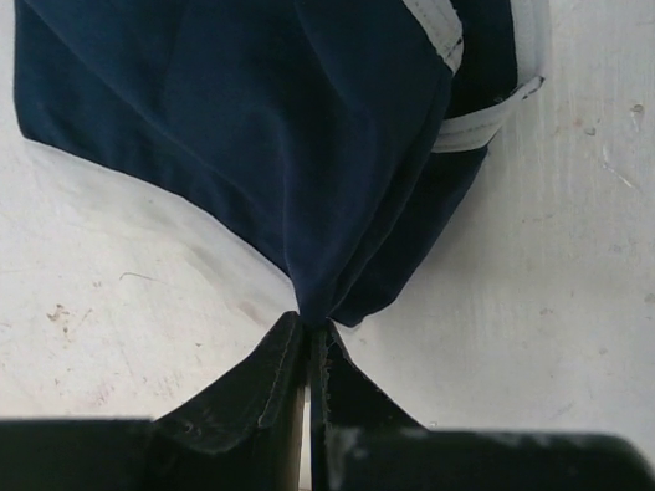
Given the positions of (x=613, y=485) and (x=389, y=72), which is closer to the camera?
(x=613, y=485)

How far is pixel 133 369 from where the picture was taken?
0.810 feet

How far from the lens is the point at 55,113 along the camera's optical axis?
18.8 centimetres

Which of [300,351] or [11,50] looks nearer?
[300,351]

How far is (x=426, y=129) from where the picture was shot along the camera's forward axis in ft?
0.43

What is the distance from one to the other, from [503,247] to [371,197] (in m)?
0.05

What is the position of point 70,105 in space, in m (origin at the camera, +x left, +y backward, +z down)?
(0.088, -0.186, -0.048)

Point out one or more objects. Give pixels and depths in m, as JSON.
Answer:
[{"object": "underwear", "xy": [264, 112], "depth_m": 0.148}]

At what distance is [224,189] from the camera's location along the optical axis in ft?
0.57

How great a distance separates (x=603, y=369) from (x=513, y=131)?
76 mm

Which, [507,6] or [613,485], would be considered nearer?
[613,485]

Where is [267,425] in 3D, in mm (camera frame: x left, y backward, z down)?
(8, -75, 25)

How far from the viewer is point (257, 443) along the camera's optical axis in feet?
0.22

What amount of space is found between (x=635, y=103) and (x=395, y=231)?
0.216 ft

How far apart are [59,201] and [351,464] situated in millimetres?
223

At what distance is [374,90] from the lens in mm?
130

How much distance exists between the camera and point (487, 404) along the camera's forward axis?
17.8cm

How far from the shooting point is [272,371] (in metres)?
0.10
